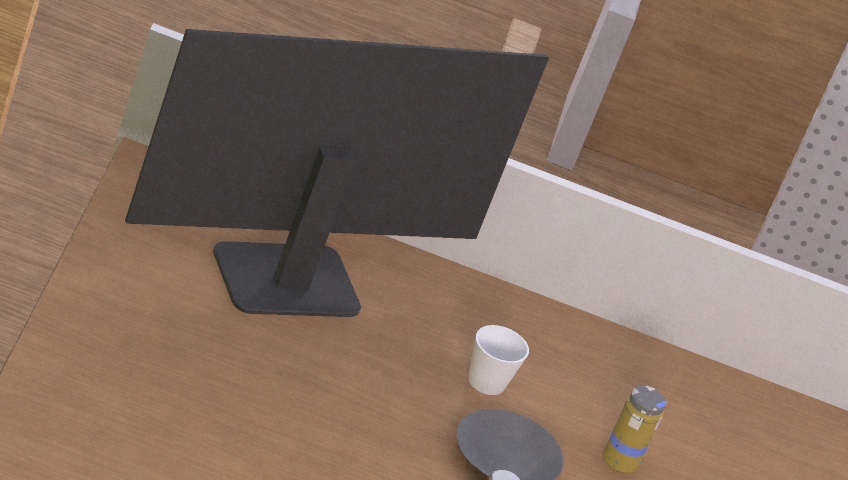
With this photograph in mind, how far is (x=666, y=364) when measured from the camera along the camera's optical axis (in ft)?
17.509

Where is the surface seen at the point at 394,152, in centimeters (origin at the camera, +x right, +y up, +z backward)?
(-4.6, 13.8, -507.9)

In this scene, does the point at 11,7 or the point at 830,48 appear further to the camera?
the point at 830,48

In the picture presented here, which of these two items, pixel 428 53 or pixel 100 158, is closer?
pixel 428 53

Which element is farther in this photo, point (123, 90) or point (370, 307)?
point (123, 90)

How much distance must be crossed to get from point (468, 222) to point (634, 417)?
45.3 cm

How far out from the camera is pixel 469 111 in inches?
199.59

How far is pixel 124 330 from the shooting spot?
4978 millimetres

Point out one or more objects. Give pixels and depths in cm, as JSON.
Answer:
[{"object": "jar", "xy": [634, 429], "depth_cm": 501.9}, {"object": "cup", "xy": [496, 358], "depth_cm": 507.2}]

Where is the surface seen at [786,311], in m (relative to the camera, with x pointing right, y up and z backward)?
(0.596, -0.118, -5.305)

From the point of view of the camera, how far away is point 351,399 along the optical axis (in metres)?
5.016

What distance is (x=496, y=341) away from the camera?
16.898 feet

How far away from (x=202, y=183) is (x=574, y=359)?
70.7 centimetres

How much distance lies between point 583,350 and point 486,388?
247 millimetres

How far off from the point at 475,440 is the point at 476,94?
54.0 centimetres

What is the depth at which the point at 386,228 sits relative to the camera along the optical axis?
17.004 ft

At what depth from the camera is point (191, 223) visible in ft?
16.566

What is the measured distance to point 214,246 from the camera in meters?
5.200
